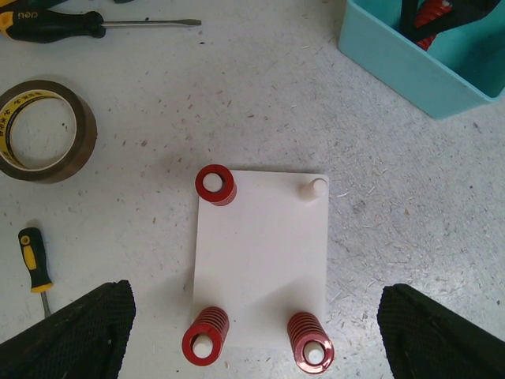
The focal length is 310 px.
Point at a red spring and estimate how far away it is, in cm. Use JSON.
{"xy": [309, 339], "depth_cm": 22.2}
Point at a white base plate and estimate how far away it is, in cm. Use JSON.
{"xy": [260, 266], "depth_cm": 28.5}
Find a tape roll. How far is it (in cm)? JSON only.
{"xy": [32, 91], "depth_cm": 29.9}
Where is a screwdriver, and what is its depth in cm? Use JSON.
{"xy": [34, 25], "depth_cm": 29.7}
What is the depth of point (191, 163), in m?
0.306
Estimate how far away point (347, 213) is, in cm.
29.9
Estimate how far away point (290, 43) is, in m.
0.320
